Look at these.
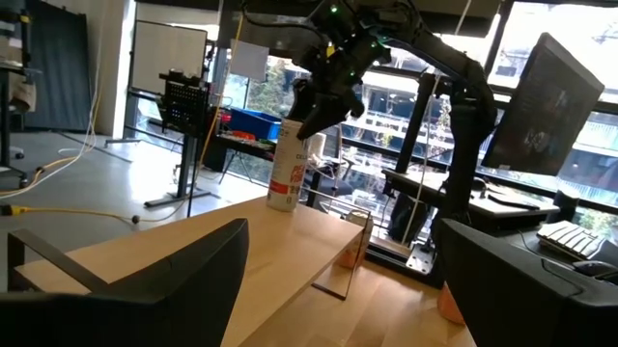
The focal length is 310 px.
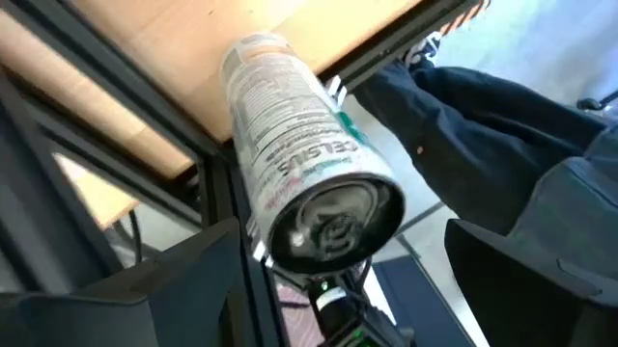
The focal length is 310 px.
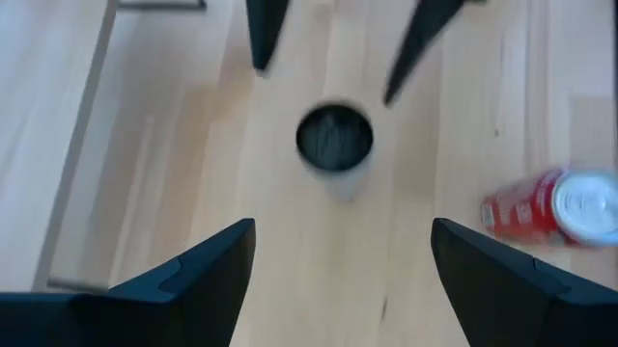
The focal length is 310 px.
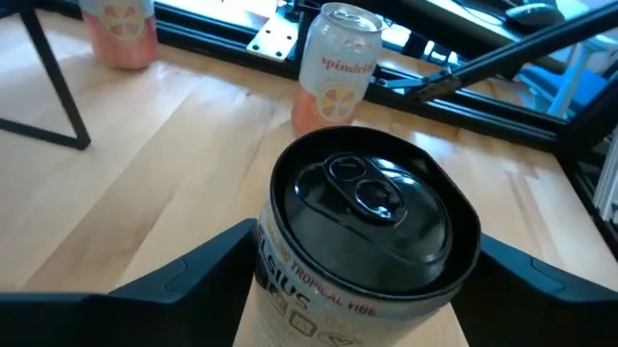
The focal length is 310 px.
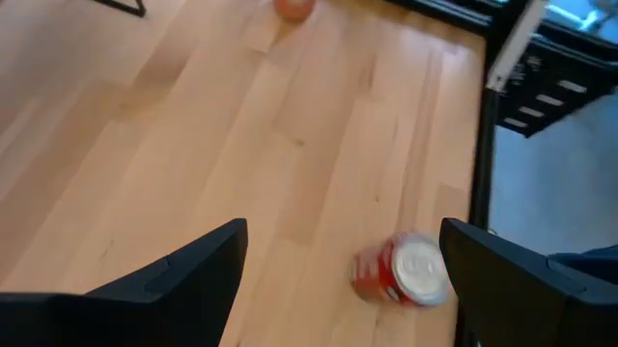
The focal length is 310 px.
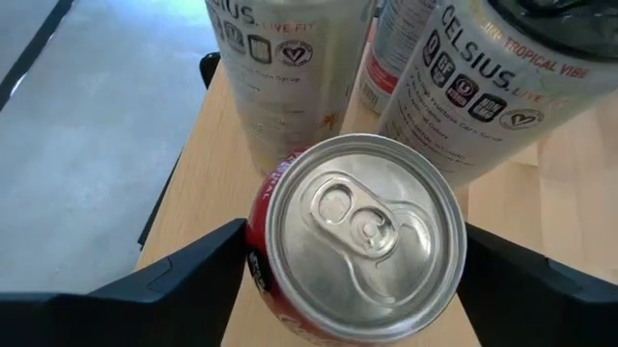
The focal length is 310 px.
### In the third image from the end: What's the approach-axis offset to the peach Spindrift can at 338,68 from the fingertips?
18.1 cm.

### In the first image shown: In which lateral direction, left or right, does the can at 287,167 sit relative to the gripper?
Left.

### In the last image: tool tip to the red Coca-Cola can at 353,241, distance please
3.3 cm.

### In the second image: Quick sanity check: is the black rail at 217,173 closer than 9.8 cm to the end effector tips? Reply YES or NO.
NO.

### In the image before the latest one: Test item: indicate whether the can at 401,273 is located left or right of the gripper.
Right.

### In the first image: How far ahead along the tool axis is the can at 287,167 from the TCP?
39.0 cm.

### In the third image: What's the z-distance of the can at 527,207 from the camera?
24.6 cm.

